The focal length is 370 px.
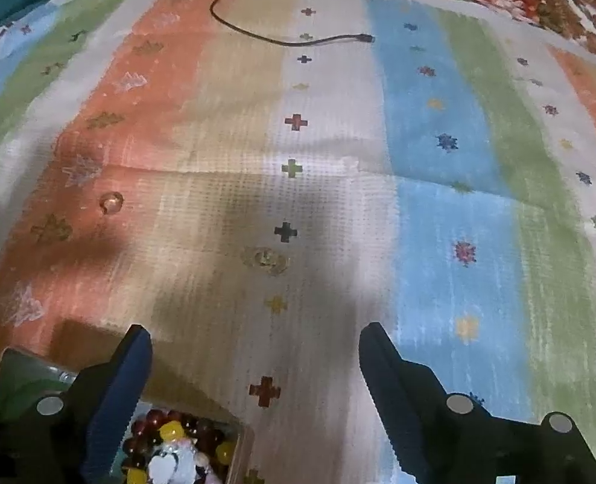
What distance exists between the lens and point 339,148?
30.6 cm

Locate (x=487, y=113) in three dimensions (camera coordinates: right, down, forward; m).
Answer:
(0.211, -0.139, 0.352)

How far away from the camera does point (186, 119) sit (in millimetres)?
320

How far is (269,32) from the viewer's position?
1.311 feet

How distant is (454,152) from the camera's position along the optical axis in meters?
0.314

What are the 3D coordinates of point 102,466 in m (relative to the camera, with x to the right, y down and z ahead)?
(-0.044, 0.052, 0.065)

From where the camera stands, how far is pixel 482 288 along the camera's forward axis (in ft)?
0.829

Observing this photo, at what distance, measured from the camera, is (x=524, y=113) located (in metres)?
0.365

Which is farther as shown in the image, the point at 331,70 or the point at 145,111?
the point at 331,70

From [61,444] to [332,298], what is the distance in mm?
199

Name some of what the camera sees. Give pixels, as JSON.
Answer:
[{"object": "small clear ring", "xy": [111, 203]}]

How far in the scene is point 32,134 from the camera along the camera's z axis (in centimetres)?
30.0

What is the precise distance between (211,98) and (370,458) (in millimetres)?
330

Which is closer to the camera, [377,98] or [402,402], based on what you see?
[402,402]

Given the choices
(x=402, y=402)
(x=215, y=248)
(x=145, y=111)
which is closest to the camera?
(x=402, y=402)

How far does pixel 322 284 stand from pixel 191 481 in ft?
0.501

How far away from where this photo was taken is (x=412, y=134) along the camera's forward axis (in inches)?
12.70

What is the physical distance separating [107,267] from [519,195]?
35.2 cm
